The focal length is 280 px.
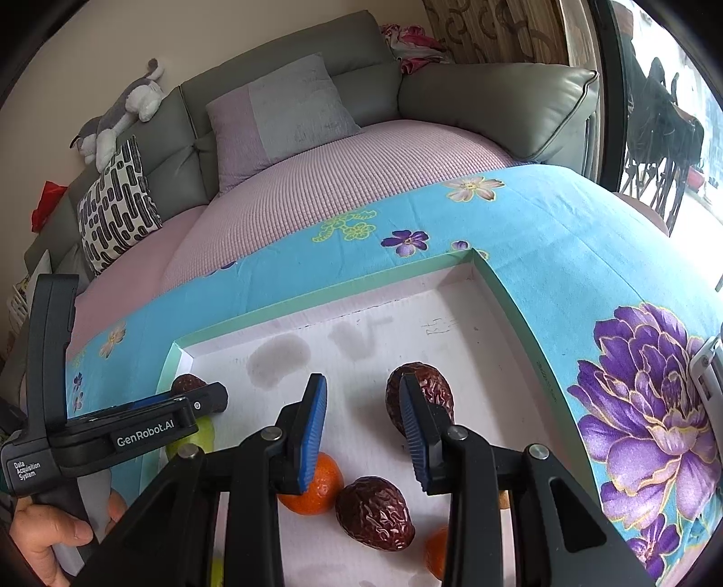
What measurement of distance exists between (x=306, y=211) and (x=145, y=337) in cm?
30.8

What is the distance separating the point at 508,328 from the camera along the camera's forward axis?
16.7cm

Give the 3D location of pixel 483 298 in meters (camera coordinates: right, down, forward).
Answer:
(0.094, -0.009, 0.197)

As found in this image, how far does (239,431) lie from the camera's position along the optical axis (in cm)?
18.2

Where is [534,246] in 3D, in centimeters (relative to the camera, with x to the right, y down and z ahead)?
(16.3, -6.0, 21.8)

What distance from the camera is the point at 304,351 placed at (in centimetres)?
21.5

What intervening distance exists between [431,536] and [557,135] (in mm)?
572

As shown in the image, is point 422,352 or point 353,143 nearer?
point 422,352

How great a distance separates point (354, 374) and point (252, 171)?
2.127 ft

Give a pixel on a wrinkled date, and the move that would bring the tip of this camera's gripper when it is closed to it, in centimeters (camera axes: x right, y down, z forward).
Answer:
(435, 388), offset (3.8, 0.4, 0.8)

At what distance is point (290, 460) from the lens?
0.224 ft

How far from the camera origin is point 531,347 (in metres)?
0.141

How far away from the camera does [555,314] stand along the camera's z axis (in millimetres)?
168

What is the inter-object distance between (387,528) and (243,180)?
2.486 feet

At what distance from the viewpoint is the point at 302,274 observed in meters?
0.285

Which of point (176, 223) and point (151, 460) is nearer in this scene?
point (151, 460)

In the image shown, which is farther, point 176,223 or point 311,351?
point 176,223

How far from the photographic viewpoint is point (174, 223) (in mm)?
704
